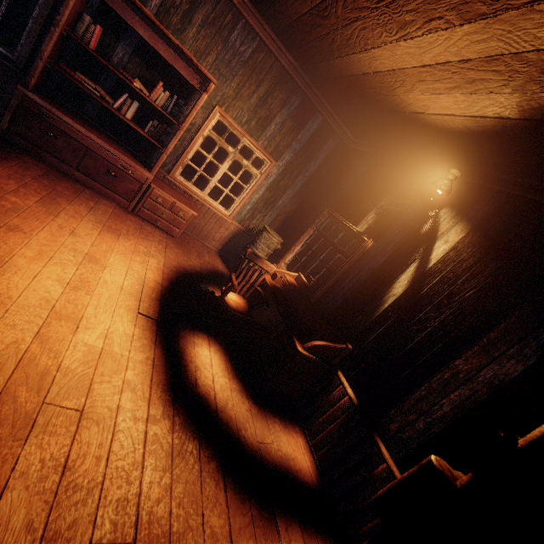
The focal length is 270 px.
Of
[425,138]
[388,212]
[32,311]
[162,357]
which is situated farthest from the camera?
[388,212]

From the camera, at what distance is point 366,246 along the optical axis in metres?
4.29

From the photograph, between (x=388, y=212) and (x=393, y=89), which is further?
(x=388, y=212)

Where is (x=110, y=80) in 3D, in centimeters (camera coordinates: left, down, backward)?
(267, -316, -448)

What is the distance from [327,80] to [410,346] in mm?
4415

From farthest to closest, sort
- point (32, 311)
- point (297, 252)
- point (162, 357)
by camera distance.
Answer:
point (297, 252), point (162, 357), point (32, 311)

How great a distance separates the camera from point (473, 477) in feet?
1.92

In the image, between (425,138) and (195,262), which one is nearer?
(425,138)

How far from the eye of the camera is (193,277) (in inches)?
187

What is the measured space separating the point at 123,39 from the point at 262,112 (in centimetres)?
245

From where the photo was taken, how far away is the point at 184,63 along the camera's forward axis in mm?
4246

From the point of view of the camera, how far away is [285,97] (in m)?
5.30

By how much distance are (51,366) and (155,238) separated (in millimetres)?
3158

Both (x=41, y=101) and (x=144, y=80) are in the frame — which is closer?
(x=41, y=101)

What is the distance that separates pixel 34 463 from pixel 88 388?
580mm

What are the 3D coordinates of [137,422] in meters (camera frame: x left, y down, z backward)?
(1.09, 1.22, -2.19)

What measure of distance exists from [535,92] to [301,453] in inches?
162

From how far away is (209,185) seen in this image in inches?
228

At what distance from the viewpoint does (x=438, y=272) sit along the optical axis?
3.33 meters

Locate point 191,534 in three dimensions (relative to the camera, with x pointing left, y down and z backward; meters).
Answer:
(0.55, 1.81, -1.87)

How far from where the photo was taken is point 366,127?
16.4 ft

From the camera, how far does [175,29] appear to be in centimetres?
438

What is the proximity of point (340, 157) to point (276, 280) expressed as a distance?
137 inches
